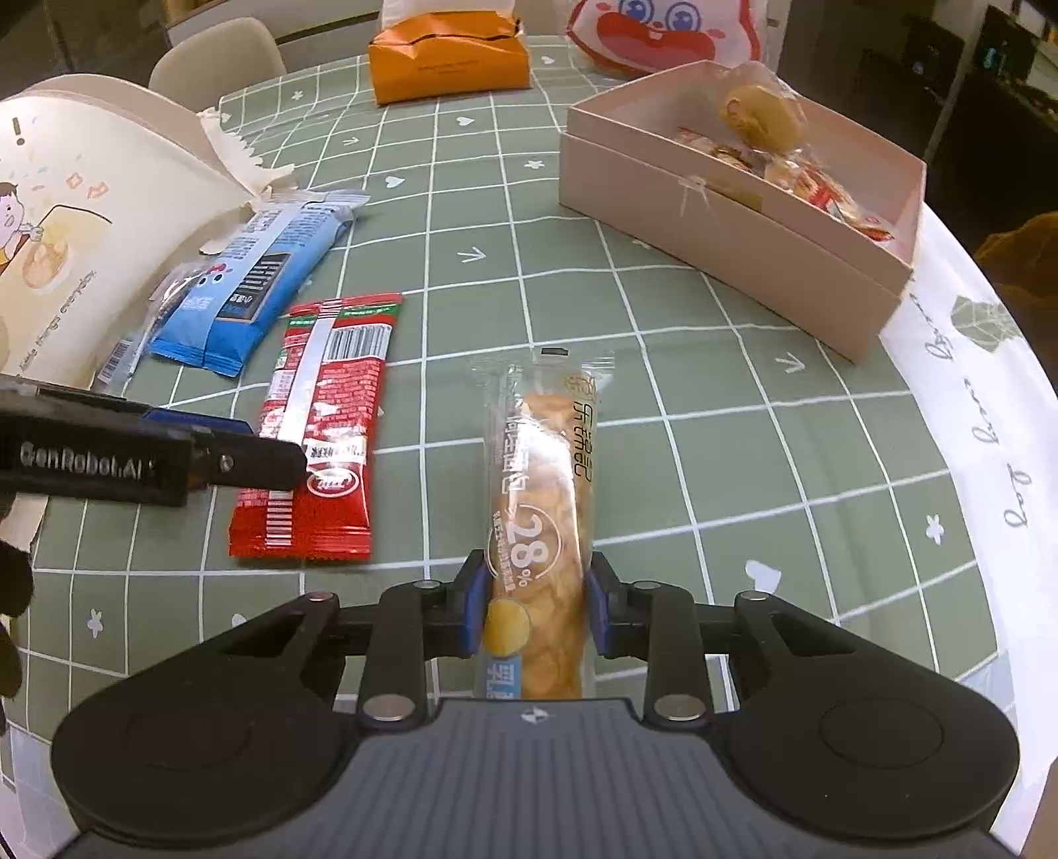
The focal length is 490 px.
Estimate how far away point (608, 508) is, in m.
0.180
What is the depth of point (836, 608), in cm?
15.4
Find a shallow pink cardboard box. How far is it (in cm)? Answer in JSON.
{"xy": [626, 174], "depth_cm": 23.1}
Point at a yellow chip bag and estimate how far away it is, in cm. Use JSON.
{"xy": [545, 401], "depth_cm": 13.9}
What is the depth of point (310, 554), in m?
0.163
